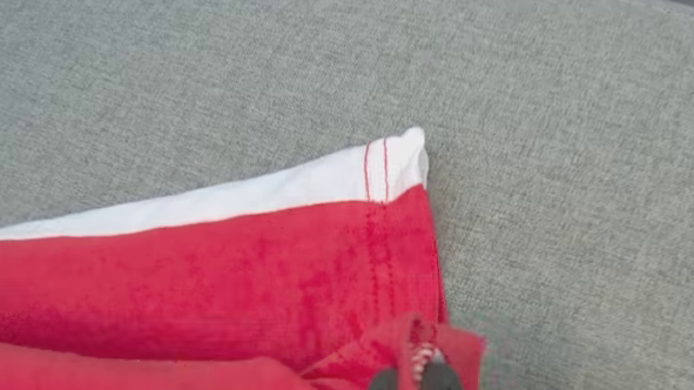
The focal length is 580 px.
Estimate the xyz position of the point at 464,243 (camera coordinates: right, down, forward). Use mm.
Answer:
(33, 14, 165)

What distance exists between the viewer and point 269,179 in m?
0.187

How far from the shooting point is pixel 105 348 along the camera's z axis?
0.174 meters

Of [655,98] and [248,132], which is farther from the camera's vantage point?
[248,132]

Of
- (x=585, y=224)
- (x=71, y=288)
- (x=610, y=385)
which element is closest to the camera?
(x=610, y=385)

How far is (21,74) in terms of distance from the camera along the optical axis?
24.9 centimetres

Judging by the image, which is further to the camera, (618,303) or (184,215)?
(184,215)

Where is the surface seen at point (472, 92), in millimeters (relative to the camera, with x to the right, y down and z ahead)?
(39, -31, 188)

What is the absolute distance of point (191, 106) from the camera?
0.708ft

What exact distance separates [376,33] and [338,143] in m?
0.043

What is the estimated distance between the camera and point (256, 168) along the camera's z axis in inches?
7.71

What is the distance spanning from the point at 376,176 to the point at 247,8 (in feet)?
0.307

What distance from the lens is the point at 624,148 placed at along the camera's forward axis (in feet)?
0.542

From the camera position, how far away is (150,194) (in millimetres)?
204

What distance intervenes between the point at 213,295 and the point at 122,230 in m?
0.041

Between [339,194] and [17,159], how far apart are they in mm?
131

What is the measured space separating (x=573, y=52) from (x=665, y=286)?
0.079 metres

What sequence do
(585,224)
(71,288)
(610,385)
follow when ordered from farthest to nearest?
(71,288), (585,224), (610,385)

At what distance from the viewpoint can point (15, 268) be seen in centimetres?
19.0

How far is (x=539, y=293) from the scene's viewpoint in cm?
15.3

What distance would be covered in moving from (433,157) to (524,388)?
0.074m

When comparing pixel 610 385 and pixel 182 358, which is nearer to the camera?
pixel 610 385

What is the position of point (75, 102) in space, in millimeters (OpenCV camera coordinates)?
(-99, -32, 233)
